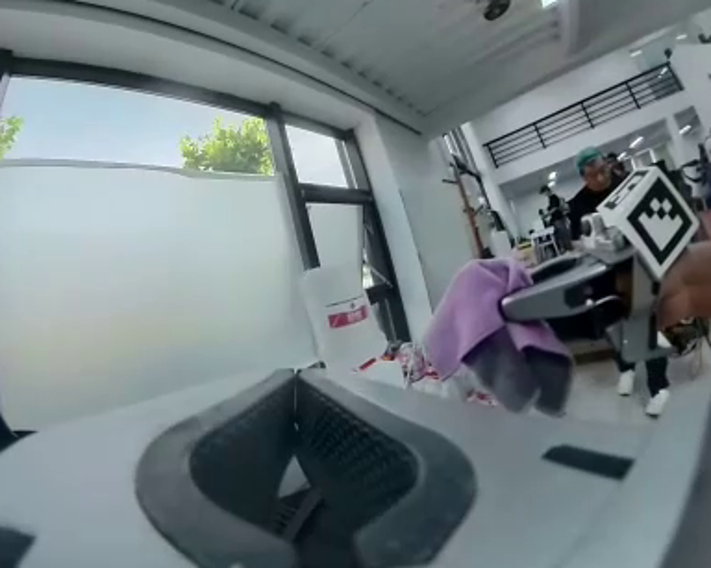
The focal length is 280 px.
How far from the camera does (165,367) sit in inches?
42.87

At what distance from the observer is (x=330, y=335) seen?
121.7 cm

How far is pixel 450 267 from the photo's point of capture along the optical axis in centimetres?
230.2

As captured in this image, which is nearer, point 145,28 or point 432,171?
point 145,28

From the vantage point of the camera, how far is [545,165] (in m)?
6.606

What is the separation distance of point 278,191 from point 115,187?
103.8cm

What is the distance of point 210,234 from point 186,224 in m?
0.144

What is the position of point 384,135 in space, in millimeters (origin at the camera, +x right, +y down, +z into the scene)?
(324, -1404, 2467)

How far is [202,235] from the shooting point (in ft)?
4.276

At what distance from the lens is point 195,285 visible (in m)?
1.250

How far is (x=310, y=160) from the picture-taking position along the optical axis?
7.081 feet

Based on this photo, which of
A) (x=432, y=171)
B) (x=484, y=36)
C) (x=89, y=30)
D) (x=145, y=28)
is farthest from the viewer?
(x=432, y=171)

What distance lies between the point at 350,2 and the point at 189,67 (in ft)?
3.820

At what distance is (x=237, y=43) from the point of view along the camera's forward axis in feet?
3.799

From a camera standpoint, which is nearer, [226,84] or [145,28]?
[145,28]

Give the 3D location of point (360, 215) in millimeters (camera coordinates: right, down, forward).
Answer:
(54, -620, 2511)

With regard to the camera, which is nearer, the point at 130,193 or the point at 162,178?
the point at 130,193

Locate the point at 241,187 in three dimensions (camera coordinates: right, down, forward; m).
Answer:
(-0.693, -0.586, 1.538)

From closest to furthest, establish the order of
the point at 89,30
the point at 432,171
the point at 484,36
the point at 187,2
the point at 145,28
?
the point at 89,30
the point at 145,28
the point at 187,2
the point at 484,36
the point at 432,171

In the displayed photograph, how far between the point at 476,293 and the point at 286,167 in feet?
5.810

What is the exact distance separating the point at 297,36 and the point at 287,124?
705 mm

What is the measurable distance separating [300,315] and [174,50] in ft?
5.767

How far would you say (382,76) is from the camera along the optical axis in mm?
2251
